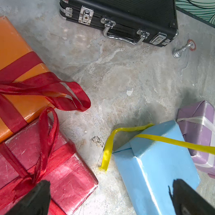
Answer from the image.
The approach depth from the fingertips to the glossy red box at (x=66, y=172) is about 3 inches.
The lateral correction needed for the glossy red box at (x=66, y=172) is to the left.
